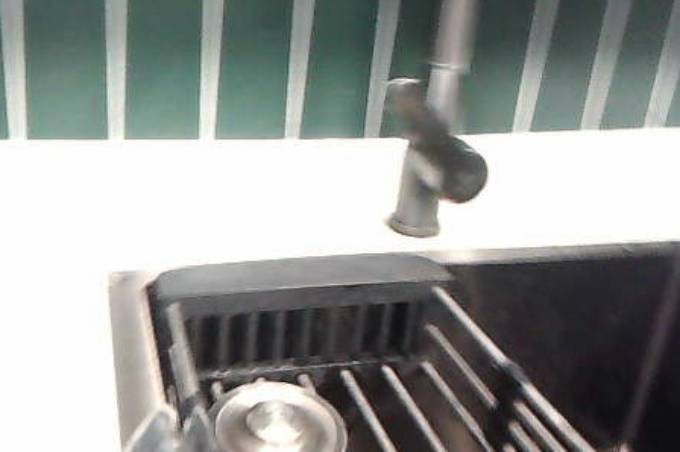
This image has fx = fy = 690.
Query: Could you check if the round metal drain cover at (278, 436) is to the left or right of the ribbed rack at (386, 405) in this image?
Result: left
Query: Direction check: does moving the faucet to the round metal drain cover at (278, 436) mean going left or right in the image?
Result: left
Query: As seen in the frame, should the ribbed rack at (386, 405) be carried up or down to reach the faucet?
Result: up
